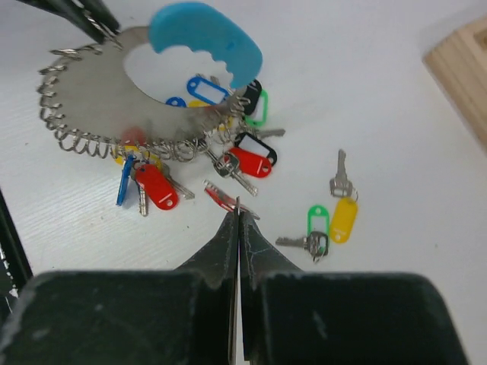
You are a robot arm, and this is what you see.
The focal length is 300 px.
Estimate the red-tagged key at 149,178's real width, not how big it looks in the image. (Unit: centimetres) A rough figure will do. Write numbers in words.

Two centimetres.

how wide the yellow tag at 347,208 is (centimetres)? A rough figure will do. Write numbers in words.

Two centimetres.

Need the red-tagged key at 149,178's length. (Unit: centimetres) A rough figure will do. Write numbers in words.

Five centimetres.

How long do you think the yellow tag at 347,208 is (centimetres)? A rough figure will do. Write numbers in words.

Five centimetres.

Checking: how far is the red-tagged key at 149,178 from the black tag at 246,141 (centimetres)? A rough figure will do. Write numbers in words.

Ten centimetres.

